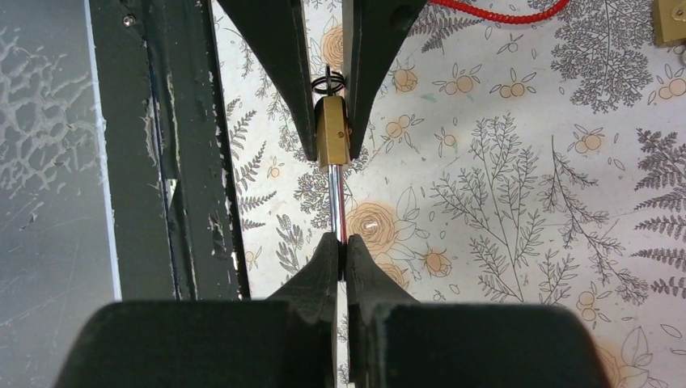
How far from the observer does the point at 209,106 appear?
1.004ft

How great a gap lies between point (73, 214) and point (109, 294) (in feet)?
0.286

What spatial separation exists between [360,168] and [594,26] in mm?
189

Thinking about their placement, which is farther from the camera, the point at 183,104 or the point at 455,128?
the point at 183,104

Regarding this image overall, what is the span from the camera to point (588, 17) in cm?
23.9

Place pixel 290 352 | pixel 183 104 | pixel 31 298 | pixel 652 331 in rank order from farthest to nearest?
pixel 31 298 → pixel 183 104 → pixel 652 331 → pixel 290 352

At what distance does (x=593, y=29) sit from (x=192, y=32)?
12.61 inches

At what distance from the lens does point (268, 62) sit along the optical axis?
0.348 ft

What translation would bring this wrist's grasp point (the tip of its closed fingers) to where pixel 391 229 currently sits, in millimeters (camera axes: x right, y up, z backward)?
(34, -6, -114)

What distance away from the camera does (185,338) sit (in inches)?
1.25

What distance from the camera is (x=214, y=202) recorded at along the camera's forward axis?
0.983ft

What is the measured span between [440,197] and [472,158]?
0.037 metres

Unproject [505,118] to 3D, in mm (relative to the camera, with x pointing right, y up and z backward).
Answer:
(113, 57, -249)

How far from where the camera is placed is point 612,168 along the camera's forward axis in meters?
0.231

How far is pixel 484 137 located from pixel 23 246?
1.448 ft

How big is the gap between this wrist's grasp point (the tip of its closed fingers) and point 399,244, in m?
0.120

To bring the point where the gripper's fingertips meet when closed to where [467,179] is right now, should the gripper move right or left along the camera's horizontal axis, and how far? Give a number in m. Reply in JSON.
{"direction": "right", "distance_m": 0.088}

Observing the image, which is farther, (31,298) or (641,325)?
(31,298)

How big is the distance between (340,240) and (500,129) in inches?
6.86

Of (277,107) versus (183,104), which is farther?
(183,104)

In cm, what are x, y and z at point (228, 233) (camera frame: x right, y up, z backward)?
(-9.9, -3.0, -29.5)

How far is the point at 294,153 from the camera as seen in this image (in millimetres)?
285

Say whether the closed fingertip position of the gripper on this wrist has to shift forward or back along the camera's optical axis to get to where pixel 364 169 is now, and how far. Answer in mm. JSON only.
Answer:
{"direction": "forward", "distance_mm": 122}

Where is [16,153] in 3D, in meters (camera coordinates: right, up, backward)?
(-0.338, 0.046, -0.355)

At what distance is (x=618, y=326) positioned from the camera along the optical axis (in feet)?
0.738

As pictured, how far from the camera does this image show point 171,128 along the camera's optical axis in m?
0.314

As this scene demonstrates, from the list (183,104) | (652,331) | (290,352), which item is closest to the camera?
(290,352)
